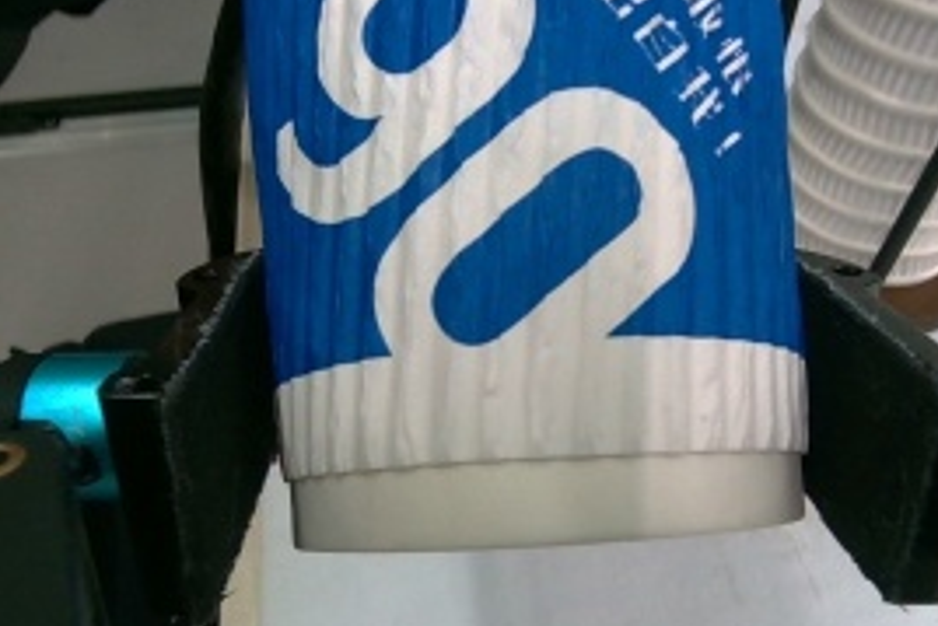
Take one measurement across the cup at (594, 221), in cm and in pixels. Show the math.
Physical size ≈ 6.0 cm
Edge pixels: (269, 243), (789, 208)
Apparent size = √((789 − 269)² + (243 − 208)²) = 521 px
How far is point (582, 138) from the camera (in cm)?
7.8
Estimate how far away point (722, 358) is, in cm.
8.1
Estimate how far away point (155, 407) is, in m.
0.07
